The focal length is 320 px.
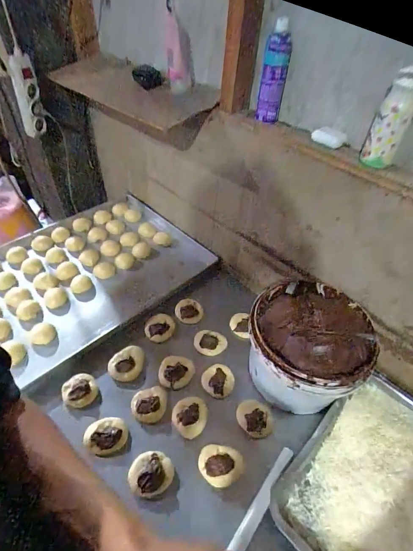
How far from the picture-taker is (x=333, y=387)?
500 mm

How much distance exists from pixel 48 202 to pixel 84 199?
19.5cm

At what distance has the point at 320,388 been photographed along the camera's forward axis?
50.4 centimetres

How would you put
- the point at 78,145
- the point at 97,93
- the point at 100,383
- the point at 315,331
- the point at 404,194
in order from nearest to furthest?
the point at 404,194 → the point at 315,331 → the point at 100,383 → the point at 97,93 → the point at 78,145

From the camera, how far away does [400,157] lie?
499mm

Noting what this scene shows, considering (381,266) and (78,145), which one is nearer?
(381,266)

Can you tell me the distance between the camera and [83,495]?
0.908 ft

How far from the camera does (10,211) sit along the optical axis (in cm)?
121.7

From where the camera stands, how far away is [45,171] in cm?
111.5

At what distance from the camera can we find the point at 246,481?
21.08 inches

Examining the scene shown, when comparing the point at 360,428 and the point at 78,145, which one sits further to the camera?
the point at 78,145

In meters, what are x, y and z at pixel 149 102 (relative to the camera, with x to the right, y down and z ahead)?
(-0.132, -0.402, 0.733)

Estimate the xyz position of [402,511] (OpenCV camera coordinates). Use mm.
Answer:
(302, 363, 487)

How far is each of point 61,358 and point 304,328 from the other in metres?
0.503

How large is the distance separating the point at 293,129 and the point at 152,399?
576mm

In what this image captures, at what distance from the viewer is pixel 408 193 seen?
477mm

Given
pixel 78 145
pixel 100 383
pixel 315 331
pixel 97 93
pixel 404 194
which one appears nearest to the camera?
pixel 404 194

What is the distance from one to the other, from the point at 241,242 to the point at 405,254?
37.7cm

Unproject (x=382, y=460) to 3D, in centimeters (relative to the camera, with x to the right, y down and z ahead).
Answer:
(30.1, 31.7, 54.0)

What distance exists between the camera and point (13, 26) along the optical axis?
0.791 metres

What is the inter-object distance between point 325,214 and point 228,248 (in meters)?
0.304

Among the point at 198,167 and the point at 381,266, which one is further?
the point at 198,167

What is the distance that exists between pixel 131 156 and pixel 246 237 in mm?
470
